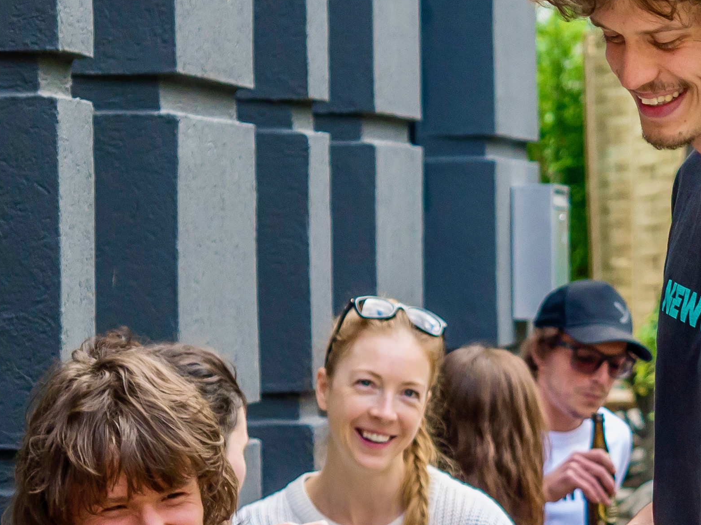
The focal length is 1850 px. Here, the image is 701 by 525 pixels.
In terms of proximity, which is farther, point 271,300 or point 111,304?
point 271,300

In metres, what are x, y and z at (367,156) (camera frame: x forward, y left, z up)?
(5.90, -0.05, 0.34)

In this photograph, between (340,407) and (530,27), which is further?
(530,27)

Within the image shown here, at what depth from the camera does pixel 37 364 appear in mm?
3775

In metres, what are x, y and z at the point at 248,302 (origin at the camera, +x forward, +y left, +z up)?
(4.74, 0.26, -0.10)

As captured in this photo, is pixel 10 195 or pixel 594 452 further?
pixel 594 452

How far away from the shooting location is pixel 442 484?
13.9ft

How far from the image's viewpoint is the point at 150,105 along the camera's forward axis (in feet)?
14.1

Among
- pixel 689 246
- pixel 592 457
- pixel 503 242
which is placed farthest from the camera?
pixel 503 242

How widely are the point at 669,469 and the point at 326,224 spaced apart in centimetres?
283

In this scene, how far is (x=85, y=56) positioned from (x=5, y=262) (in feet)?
1.58

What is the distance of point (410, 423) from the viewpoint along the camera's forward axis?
13.5 ft

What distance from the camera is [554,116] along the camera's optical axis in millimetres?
14102

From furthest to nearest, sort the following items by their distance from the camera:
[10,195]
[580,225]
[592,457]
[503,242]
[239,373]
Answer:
[580,225] > [503,242] > [592,457] > [239,373] > [10,195]

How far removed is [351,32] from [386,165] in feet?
1.48

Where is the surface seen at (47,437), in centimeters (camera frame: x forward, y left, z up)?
(283, 46, -27)

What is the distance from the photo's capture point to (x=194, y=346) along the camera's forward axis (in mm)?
3758

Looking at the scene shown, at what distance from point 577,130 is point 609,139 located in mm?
1936

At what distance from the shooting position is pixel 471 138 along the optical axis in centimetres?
710

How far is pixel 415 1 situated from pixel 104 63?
2.33m

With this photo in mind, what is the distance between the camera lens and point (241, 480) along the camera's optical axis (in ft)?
11.3

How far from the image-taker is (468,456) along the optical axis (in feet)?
17.0

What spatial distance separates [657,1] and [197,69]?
7.03ft
